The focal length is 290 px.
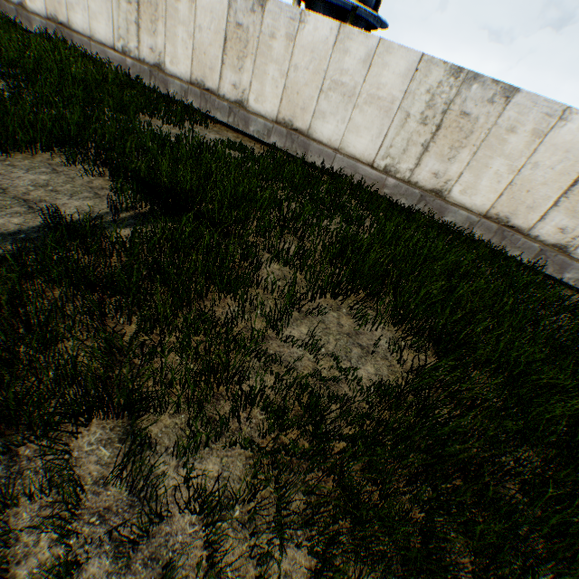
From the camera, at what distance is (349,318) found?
445 centimetres

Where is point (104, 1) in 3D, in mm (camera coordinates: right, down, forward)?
(-6725, -10474, 10523)

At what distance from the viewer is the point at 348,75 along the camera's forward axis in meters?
8.45

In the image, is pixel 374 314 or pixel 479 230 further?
pixel 479 230

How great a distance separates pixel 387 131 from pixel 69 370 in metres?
9.54

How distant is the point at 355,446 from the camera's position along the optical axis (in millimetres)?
2641

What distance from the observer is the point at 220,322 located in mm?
3461

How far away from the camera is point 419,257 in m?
6.07

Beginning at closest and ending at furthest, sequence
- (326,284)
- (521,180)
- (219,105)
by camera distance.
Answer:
(326,284), (521,180), (219,105)

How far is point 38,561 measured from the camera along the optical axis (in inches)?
69.2

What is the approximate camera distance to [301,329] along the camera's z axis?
395cm

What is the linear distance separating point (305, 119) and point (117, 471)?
10.3 m

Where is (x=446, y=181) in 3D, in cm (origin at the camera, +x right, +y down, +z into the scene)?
(468, -323, 864)

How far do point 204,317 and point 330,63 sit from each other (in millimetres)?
9086

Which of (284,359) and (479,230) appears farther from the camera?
(479,230)

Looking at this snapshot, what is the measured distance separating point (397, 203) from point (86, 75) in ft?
34.3

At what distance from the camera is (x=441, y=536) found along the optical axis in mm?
2307

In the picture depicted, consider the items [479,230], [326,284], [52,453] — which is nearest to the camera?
[52,453]

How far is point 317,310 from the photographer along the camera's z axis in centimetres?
410

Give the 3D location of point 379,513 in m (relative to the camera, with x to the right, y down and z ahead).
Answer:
(0.71, 1.75, 2.27)

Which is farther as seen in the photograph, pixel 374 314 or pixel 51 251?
pixel 374 314

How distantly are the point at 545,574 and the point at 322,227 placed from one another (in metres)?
5.53

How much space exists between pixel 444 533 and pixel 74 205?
602 centimetres
